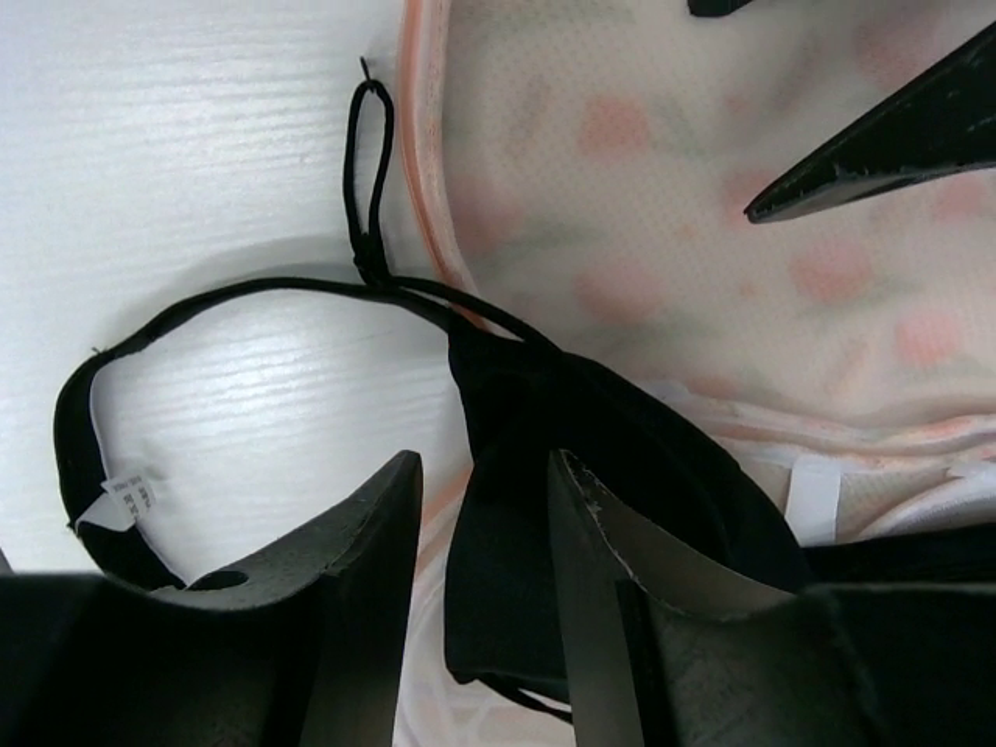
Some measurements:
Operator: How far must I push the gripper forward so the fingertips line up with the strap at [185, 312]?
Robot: 45mm
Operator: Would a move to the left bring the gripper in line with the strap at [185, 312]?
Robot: Yes
